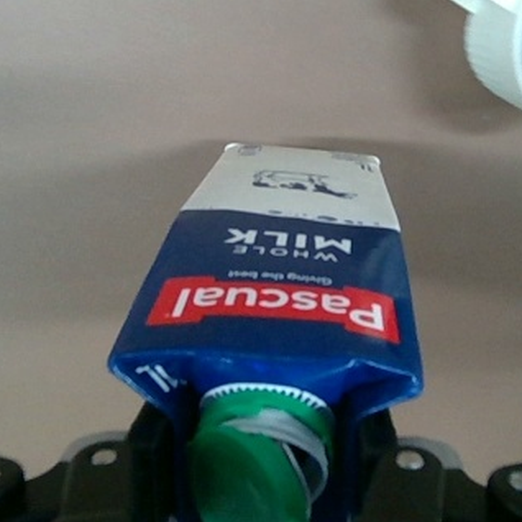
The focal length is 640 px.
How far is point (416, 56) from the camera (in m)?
0.350
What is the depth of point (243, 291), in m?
0.157
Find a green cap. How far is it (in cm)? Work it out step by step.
Pixel: (248, 493)
Endpoints: (191, 474), (305, 490)
Apparent size = √((305 - 191)² + (490 - 474)²) = 115 px
Real size ≈ 2.3 cm
Distance = focal length · real size / apparent size = 640 · 2.3 / 115 = 12.8 cm
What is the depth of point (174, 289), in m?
0.157
